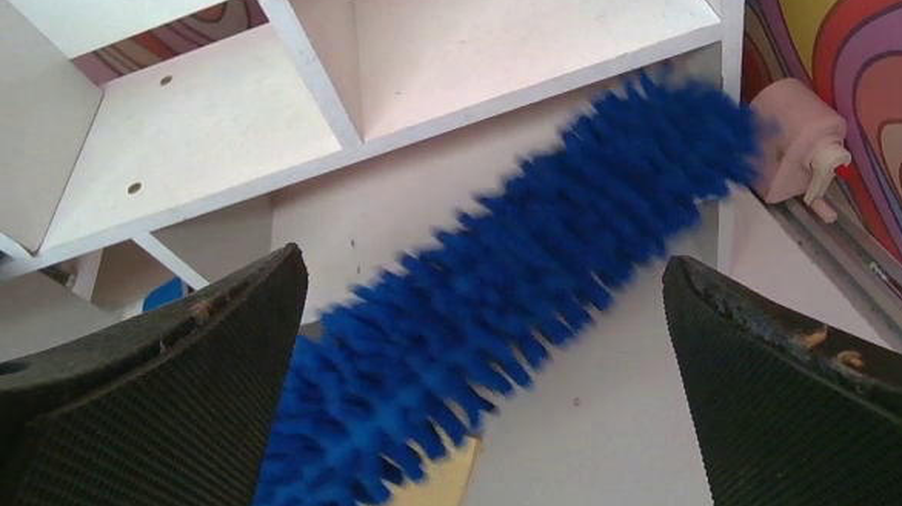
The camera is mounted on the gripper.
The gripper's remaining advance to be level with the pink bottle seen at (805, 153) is 9.5 in.
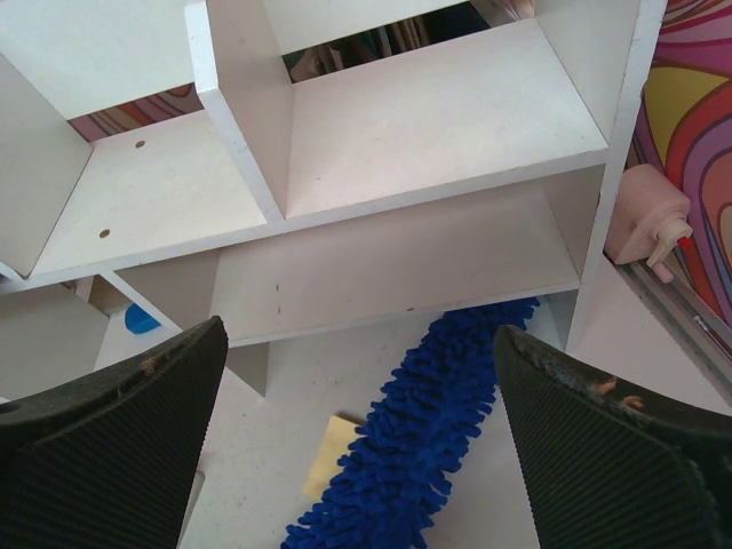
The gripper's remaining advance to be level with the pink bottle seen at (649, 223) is 9.1 in.
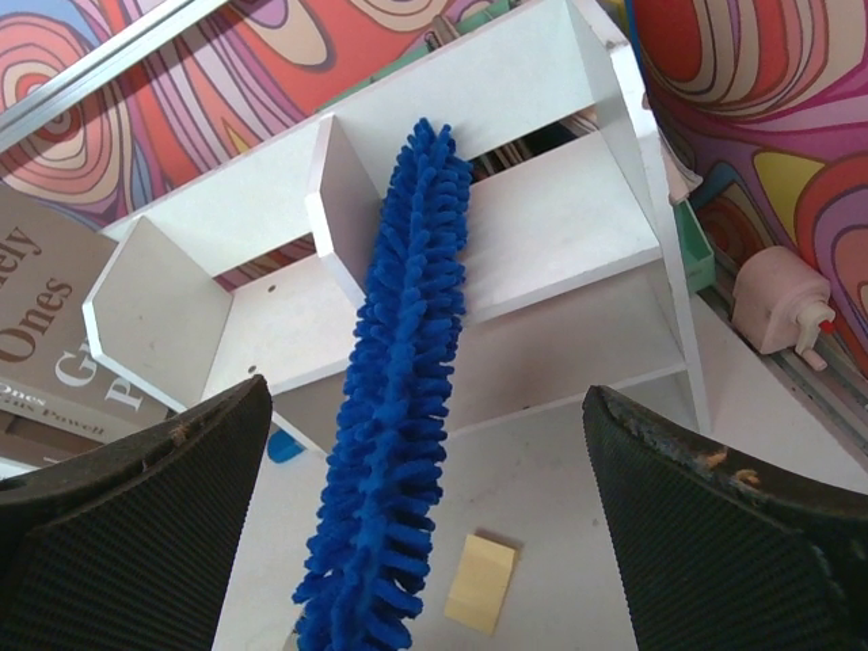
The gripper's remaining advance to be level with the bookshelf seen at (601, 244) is 7.2 in.
